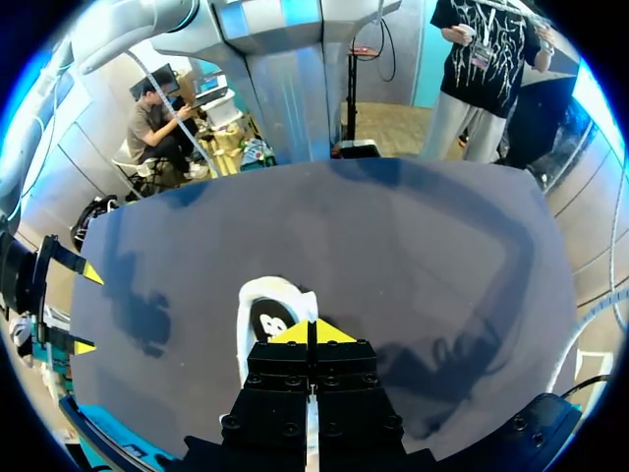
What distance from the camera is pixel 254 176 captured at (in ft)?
1.381

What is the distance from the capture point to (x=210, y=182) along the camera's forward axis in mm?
433

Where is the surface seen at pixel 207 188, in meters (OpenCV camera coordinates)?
(-0.242, -0.121, 0.425)

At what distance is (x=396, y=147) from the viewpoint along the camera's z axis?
4.868ft

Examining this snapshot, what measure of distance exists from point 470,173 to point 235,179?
0.554 meters

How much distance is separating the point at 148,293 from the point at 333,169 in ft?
1.540

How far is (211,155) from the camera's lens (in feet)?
5.632

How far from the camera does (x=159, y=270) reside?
346 millimetres

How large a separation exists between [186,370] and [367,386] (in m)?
0.349

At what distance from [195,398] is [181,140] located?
2.109m

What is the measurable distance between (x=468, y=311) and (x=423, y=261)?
0.397ft

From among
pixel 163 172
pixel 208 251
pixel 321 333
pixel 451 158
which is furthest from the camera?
pixel 163 172

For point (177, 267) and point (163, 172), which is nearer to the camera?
point (177, 267)

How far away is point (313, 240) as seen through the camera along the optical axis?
341 mm

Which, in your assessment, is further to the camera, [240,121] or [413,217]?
[240,121]

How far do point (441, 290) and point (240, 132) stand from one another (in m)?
1.813

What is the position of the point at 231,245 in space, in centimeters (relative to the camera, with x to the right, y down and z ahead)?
(-14.6, 0.8, 35.3)

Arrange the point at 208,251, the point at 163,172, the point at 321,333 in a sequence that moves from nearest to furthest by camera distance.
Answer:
the point at 321,333 < the point at 208,251 < the point at 163,172

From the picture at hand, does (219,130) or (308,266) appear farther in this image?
(219,130)

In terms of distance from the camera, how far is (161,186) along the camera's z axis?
5.042ft

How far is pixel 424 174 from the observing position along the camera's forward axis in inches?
15.03

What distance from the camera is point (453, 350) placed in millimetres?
233

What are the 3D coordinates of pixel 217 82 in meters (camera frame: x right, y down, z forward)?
(-0.909, -1.513, 1.395)
